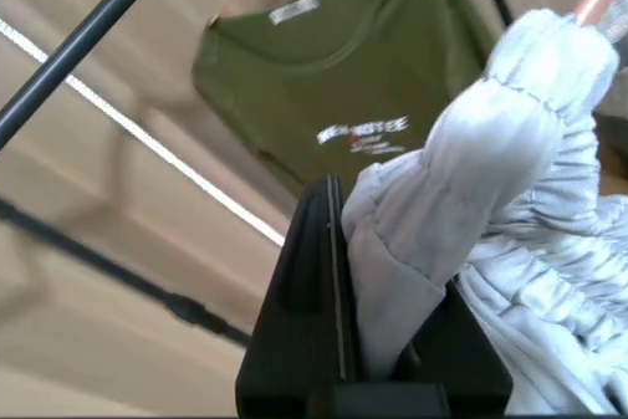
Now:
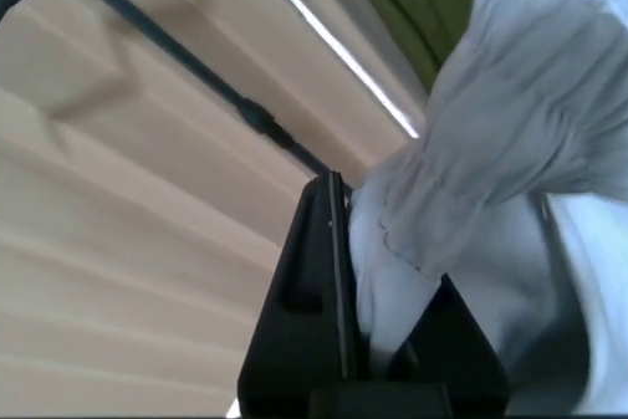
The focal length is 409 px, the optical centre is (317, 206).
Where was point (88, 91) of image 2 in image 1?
out of view
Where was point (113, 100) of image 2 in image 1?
[20, 312]
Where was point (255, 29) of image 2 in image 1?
[173, 218]
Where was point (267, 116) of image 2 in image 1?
[198, 306]
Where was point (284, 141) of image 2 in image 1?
[217, 327]
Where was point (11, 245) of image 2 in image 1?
out of view
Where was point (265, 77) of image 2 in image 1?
[186, 259]
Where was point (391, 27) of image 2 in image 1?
[300, 199]
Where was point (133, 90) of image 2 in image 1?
[44, 297]
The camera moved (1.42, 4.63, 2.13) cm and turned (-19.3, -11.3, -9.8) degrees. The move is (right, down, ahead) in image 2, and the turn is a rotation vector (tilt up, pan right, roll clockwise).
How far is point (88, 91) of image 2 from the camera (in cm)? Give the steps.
Same point in image 1: out of view, so can't triangulate
Depth: about 62.4 cm
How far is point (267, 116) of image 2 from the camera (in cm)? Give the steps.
Same point in image 1: (198, 306)
Lens distortion: small
Without the rotation = (198, 306) rotated by (19.3, 11.3, 9.8) degrees = (281, 152)
Parallax in y = 152 - 116 = 36 px
Pixels from centre = 152 - 206 = -54 px
Depth = (focal length * move down - pixels from centre * move ahead) / parallax = (409 * 4.63 - (-54) * 2.13) / 36 = (1893.67 - (-115.02)) / 36 = 2008.69 / 36 = 55.8 cm
